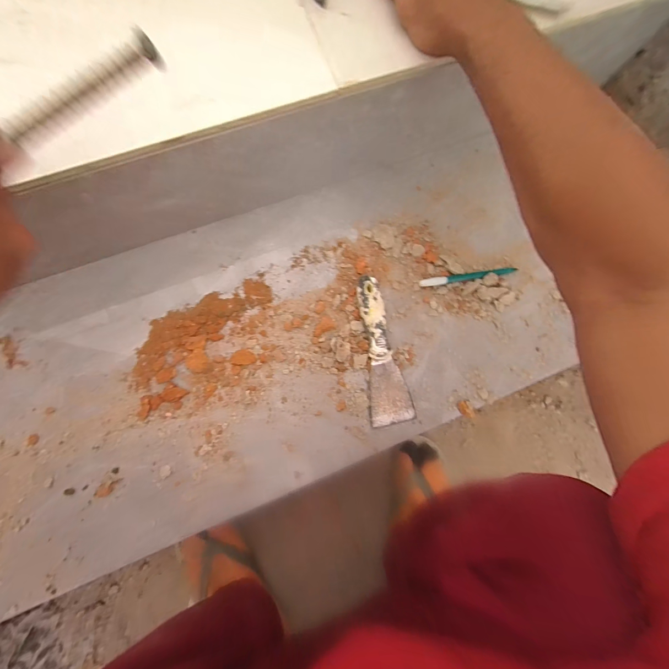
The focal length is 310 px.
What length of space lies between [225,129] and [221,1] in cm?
13.2

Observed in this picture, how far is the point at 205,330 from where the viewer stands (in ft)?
1.310

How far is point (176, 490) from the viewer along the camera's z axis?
14.74 inches

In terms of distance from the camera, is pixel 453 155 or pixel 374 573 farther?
pixel 374 573

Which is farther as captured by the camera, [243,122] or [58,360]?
[58,360]

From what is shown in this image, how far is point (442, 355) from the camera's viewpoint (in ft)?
1.368

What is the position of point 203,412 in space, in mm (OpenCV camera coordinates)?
(-166, 98, 389)

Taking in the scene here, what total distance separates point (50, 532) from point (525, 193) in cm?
60.5

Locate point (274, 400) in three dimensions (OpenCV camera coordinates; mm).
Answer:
(-78, 86, 398)

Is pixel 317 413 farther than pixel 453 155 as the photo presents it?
No

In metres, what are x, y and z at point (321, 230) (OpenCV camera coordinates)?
(-0.018, -0.146, 0.435)

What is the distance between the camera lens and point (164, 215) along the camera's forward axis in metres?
0.373

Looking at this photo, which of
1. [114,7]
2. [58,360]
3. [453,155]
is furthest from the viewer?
[453,155]

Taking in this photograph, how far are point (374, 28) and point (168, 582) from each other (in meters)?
0.818

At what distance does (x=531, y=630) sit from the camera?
0.169m

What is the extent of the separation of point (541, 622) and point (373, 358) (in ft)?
0.897

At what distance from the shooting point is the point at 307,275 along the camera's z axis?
16.67 inches

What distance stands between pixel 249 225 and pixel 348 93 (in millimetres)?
201

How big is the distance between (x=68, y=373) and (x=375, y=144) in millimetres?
481

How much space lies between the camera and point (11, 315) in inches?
15.23

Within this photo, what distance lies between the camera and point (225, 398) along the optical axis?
39.3 centimetres

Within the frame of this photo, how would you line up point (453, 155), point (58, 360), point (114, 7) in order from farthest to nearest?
point (453, 155), point (58, 360), point (114, 7)

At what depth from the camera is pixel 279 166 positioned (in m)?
0.365
